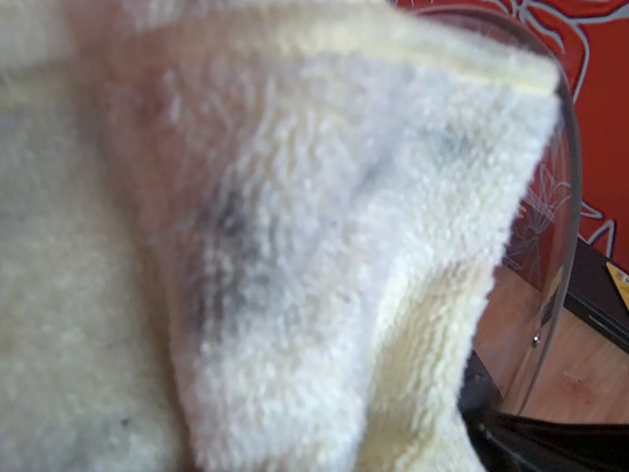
Q1. what is distance between the spot at <409, 142> and the spot at <303, 411>
In cm, please. Roughly is fine. Spell it out.
A1. five centimetres

Q2. What depth would a depth sensor at the camera report for the spot at <303, 411> in cm? Roughly is fine. Spell it out.
A2. seven centimetres

Q3. What's the z-distance of the spot at <409, 142> from the camera in cm? Roughly is fine. Spell it out.
A3. seven centimetres

